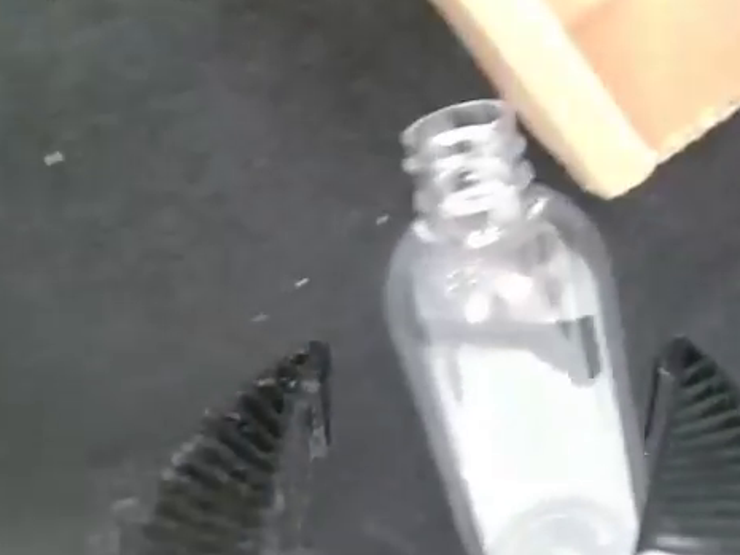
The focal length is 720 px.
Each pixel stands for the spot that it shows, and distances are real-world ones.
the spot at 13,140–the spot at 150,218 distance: 0.027 meters.
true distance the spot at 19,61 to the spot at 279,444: 0.081 meters.
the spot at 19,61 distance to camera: 0.128 meters.
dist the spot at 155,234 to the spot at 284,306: 0.030 meters.
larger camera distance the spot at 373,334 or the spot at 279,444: The spot at 373,334.
